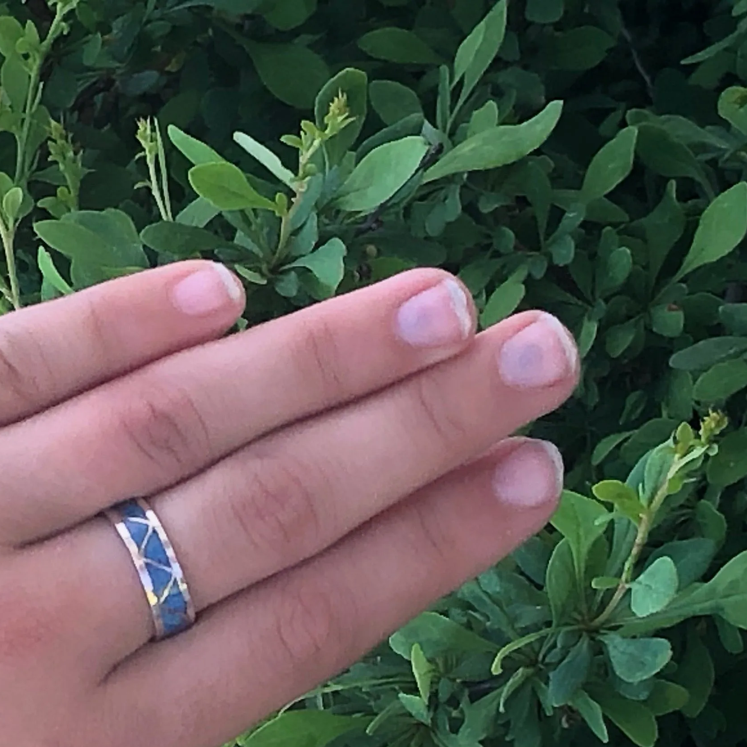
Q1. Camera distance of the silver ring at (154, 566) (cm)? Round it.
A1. Its depth is about 32 cm.

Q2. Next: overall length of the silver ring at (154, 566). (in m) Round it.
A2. Roughly 0.02 m.

